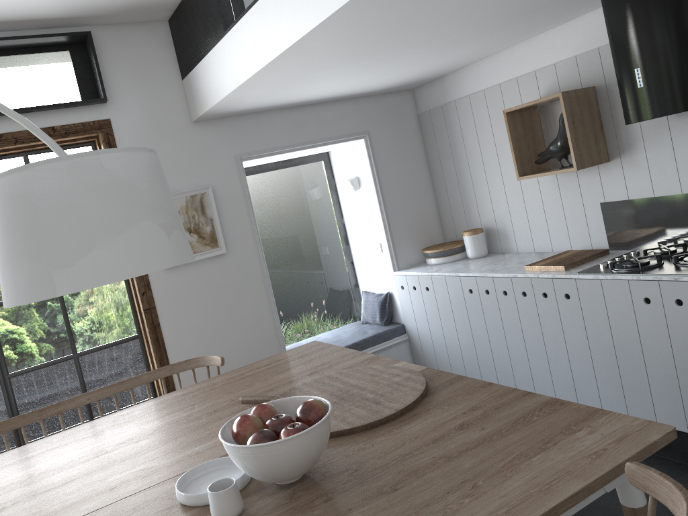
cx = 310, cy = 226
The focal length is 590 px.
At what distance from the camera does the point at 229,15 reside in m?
3.24

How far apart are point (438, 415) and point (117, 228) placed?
3.65 feet

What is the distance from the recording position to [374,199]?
4.71 m

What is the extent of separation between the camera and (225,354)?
403cm

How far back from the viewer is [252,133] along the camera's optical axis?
4219mm

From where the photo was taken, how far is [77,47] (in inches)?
151

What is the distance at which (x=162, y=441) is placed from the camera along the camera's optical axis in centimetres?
212

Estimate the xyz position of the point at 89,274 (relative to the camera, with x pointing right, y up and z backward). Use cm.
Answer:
(-46, -10, -124)

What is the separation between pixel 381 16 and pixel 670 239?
2.10 metres

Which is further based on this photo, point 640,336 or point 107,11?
point 107,11

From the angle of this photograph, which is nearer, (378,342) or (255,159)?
(255,159)

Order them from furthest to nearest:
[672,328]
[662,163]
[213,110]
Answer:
[213,110] → [662,163] → [672,328]

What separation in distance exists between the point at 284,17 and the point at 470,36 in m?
1.24

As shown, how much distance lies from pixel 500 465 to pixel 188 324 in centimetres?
280

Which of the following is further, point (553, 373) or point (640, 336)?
point (553, 373)

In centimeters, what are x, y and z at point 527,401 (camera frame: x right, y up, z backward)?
(64, -52, -175)

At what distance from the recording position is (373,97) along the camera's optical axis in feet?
15.4

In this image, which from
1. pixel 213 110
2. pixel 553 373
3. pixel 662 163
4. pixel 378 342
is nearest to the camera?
pixel 662 163

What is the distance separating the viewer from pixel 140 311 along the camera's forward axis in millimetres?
3859

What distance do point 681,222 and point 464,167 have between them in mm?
1636

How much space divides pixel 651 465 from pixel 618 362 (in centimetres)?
50

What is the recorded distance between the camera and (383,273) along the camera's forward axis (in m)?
4.83

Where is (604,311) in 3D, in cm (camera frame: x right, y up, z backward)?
(153, -44, -309)
